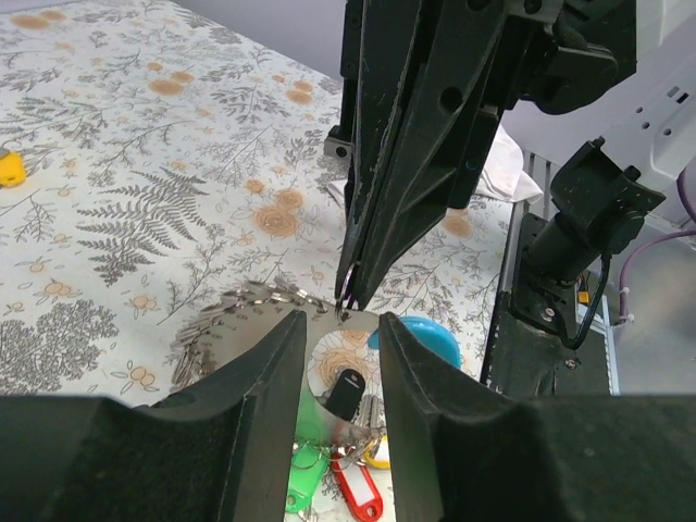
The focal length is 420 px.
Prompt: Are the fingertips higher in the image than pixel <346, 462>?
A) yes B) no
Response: A) yes

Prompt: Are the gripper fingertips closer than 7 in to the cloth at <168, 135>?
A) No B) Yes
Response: A) No

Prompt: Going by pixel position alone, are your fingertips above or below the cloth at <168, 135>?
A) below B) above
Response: A) below

